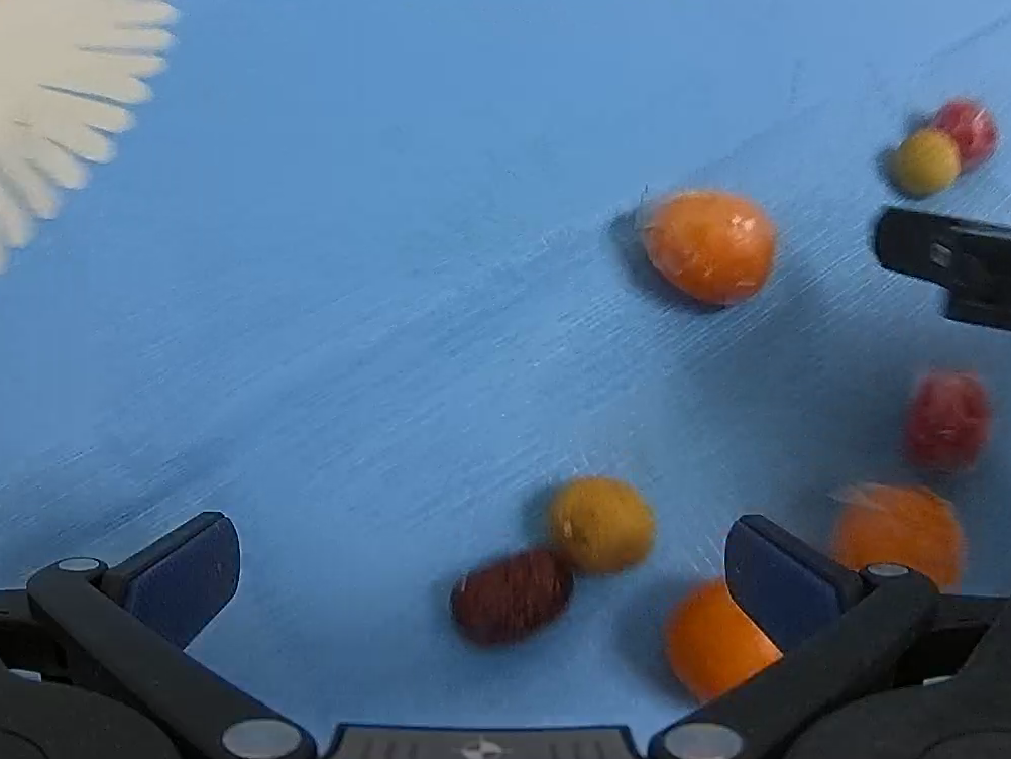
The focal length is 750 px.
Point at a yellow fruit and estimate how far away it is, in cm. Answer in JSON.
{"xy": [601, 523], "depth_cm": 18.2}
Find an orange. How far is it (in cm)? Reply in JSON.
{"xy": [888, 523], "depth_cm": 17.5}
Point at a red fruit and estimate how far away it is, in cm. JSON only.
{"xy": [949, 419], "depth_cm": 19.2}
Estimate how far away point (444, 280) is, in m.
0.230
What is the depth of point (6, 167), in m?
0.245
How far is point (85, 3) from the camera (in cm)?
27.3
